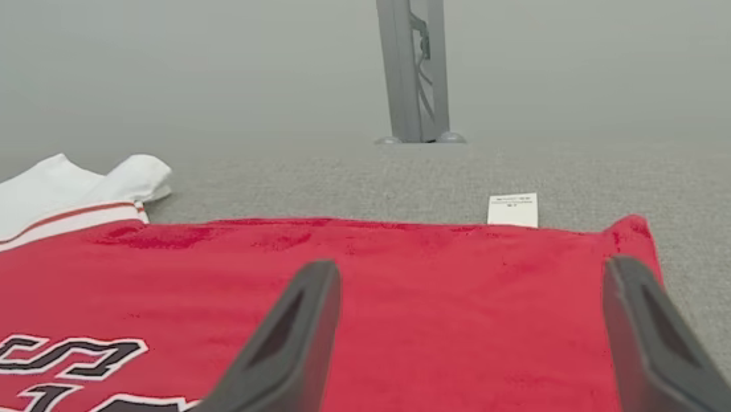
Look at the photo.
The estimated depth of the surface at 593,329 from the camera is 250mm.
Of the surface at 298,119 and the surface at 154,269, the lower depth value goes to the surface at 154,269.
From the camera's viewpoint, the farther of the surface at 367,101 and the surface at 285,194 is the surface at 367,101.
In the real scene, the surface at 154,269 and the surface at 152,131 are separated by 575mm, point to point.
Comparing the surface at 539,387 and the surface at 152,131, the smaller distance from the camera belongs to the surface at 539,387.
